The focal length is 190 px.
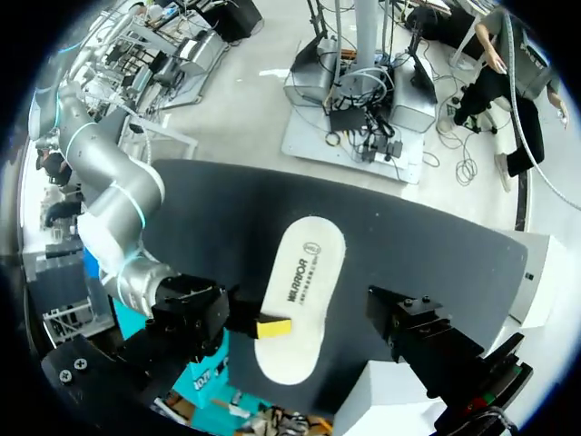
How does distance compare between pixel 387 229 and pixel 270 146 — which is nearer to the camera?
pixel 387 229

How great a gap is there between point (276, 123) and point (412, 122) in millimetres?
827

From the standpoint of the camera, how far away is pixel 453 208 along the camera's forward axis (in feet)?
2.873

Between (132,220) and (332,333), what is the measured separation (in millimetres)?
430

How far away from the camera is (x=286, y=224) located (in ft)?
1.222

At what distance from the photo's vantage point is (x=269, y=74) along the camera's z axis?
112.9 centimetres

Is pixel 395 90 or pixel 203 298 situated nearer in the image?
pixel 203 298

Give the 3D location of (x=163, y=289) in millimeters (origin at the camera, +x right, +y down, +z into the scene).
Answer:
(-174, 86, 198)

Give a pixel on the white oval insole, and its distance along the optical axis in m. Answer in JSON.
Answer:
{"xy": [304, 292], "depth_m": 0.192}

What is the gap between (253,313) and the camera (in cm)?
19.9

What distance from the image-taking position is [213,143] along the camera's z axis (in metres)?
1.253

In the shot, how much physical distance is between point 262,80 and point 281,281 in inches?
59.28

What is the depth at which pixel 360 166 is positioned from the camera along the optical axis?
95.2cm

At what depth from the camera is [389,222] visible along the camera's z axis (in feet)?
1.061

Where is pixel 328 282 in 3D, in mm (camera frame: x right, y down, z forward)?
(33, 60, 186)

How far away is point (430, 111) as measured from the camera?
61.8 centimetres

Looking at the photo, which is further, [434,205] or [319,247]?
[434,205]

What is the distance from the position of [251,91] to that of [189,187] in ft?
3.815
